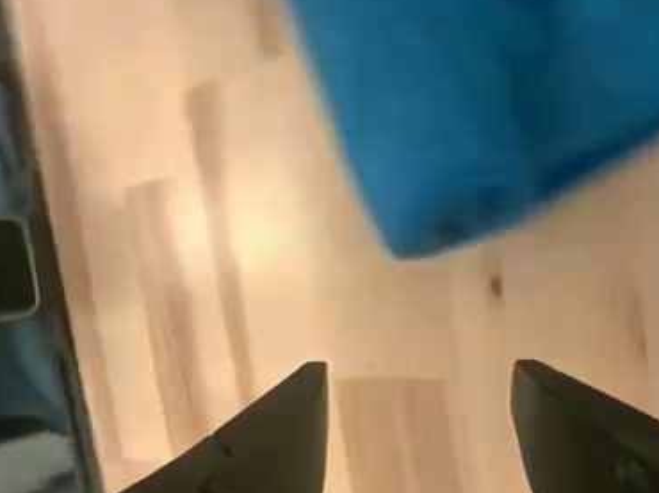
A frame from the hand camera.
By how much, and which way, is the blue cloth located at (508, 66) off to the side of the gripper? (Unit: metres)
right 0.021
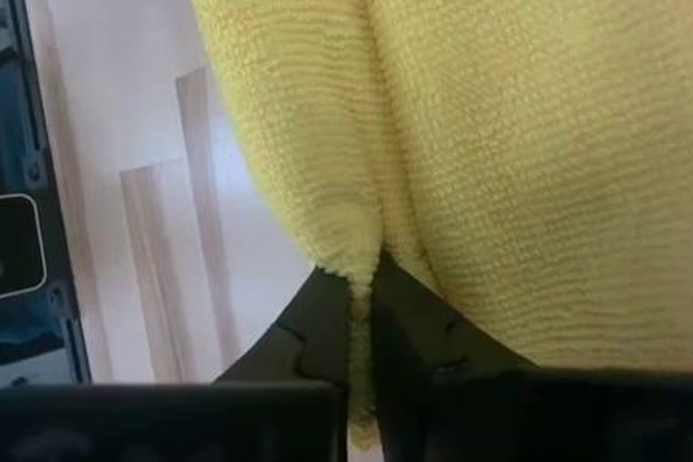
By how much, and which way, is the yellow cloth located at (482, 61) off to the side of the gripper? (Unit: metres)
right 0.025
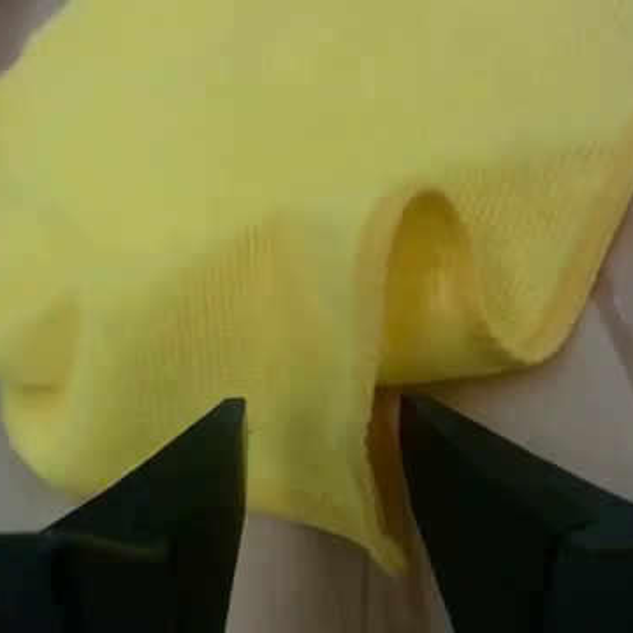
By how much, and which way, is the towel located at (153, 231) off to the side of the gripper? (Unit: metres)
left 0.043
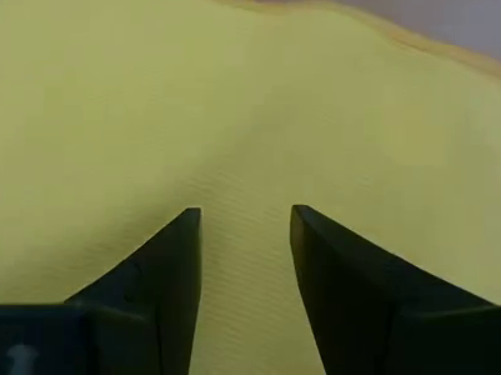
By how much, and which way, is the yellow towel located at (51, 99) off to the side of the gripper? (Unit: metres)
left 0.065
